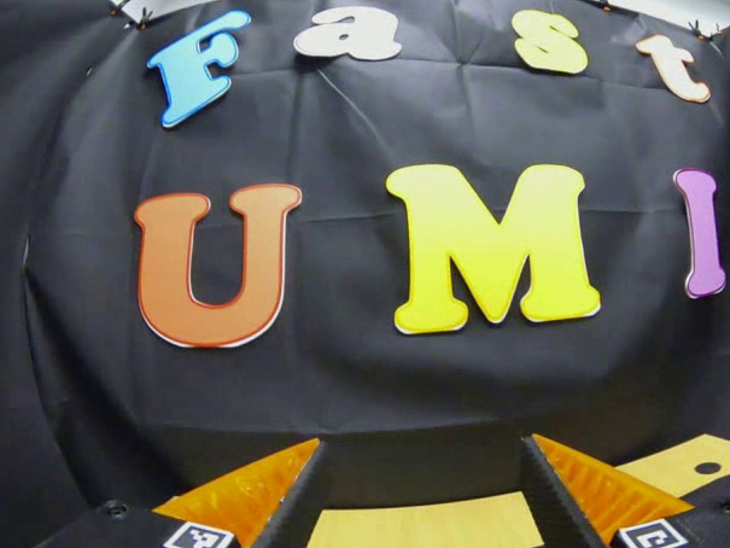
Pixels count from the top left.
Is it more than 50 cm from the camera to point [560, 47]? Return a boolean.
True
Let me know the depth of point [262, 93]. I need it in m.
About 0.712 m
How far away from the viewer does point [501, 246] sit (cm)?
About 59.0 cm
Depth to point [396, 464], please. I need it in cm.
About 53.7 cm
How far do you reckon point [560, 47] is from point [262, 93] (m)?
About 0.736 m
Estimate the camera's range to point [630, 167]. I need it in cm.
About 61.7 cm
